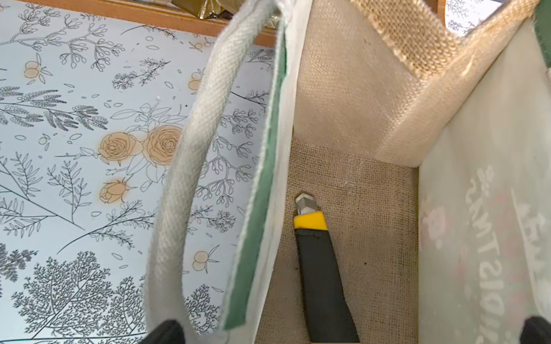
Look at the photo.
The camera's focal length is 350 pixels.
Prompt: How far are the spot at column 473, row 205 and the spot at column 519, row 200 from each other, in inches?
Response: 1.8 inches

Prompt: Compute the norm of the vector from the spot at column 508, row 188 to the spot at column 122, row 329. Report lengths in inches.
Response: 11.4 inches

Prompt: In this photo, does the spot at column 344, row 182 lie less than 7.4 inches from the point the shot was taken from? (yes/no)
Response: no

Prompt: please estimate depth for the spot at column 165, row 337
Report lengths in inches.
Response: 3.5 inches

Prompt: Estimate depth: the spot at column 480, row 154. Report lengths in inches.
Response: 7.9 inches

